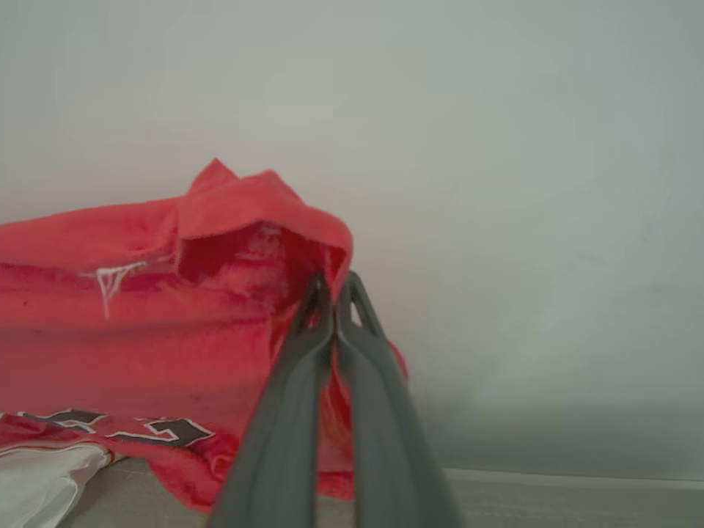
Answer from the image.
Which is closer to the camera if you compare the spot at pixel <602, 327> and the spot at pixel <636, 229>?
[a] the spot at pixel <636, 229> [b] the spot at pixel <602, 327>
[a]

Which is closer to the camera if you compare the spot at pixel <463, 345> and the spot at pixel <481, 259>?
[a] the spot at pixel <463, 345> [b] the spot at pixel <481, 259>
[b]

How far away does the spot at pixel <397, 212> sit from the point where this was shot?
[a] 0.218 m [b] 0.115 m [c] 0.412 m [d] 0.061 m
[a]

